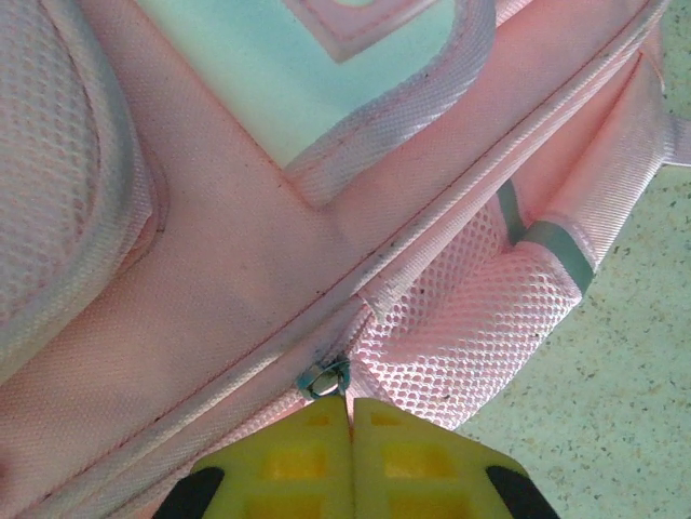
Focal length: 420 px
**I wonder if the surface at (537,481) is further away from the camera than the surface at (2,163). Answer in JSON.**
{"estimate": true}

**How much deeper does the surface at (654,496) sit in the image than the surface at (232,404), in inches? Round it. Answer in JSON.**
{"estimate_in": 4}

**Can you tell if the surface at (674,63) is more than 14 inches away from the camera? Answer in JSON.**
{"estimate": false}

**Distance from camera: which is greater, the surface at (50,376) or the surface at (634,435)? Answer in JSON.**
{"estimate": "surface at (634,435)"}

